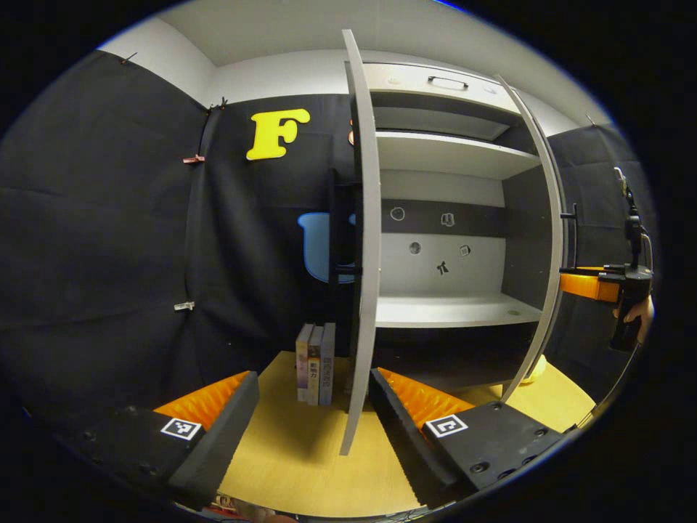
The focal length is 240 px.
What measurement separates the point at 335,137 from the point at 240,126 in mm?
463

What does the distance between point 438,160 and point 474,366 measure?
0.711 meters

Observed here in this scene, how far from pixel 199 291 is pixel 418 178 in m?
1.014

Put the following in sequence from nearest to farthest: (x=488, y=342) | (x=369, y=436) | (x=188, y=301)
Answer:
(x=369, y=436)
(x=488, y=342)
(x=188, y=301)

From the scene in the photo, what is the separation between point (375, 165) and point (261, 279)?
2.715 feet

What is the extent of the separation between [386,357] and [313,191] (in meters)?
0.757

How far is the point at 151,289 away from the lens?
0.623 metres

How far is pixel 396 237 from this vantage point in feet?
2.434

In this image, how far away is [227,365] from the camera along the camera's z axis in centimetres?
92.6

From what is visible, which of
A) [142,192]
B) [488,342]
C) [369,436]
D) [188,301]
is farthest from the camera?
[188,301]

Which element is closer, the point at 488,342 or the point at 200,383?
the point at 488,342

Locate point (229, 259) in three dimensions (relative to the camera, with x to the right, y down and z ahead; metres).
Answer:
(-0.504, -0.010, 0.898)

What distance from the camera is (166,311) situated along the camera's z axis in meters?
0.697

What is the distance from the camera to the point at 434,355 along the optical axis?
2.240 ft

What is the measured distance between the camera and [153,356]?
59.0 cm

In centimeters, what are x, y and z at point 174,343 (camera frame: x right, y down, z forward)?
(-71.9, 39.9, 72.0)

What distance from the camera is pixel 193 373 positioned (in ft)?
2.645

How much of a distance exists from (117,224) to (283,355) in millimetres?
882

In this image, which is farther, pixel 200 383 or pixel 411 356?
pixel 200 383

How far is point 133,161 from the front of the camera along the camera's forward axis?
1.524 feet

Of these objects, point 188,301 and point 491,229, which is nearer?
point 491,229

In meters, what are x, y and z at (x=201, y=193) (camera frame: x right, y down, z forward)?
(-0.624, -0.344, 0.819)

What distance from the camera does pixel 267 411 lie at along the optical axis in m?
0.523
